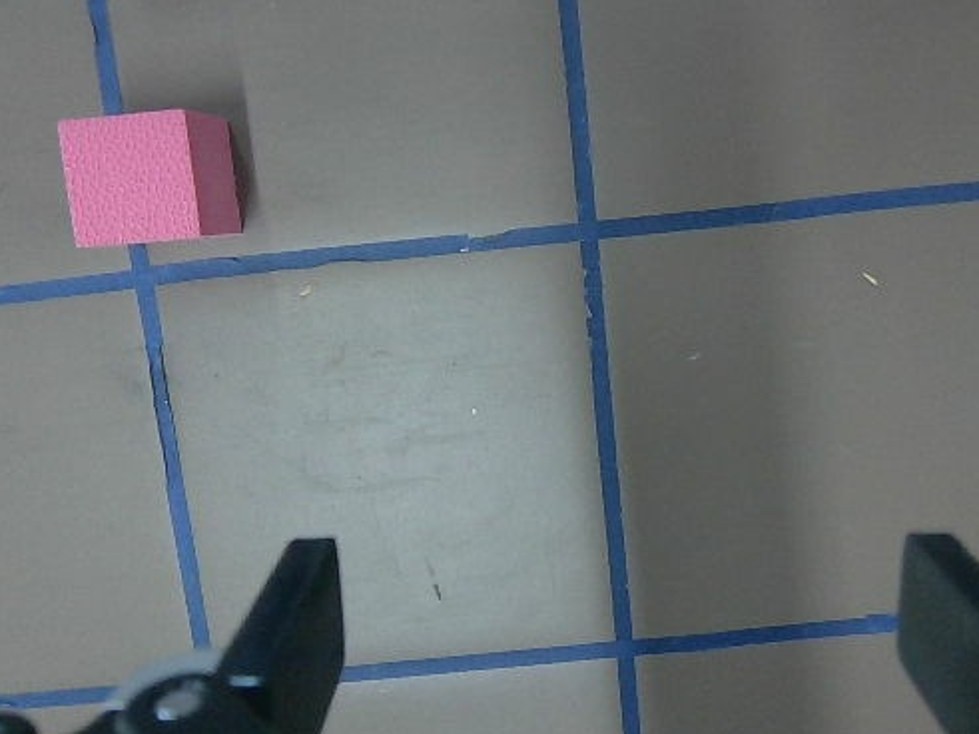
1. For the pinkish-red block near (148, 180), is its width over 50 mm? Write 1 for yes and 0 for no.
1
